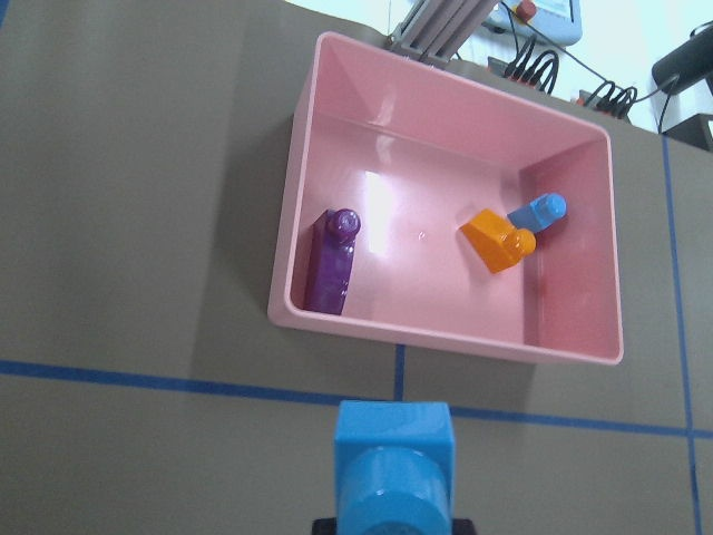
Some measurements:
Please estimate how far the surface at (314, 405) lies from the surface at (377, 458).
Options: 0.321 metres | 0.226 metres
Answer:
0.321 metres
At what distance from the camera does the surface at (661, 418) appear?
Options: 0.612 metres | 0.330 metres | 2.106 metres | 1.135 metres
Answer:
0.612 metres
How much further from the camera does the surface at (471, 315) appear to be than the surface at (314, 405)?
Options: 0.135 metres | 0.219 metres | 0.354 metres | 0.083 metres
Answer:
0.083 metres
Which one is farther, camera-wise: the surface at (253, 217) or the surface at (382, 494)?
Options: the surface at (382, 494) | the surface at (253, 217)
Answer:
the surface at (253, 217)
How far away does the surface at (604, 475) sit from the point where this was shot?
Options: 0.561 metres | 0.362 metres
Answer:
0.561 metres
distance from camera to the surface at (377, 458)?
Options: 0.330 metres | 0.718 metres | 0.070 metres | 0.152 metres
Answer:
0.152 metres
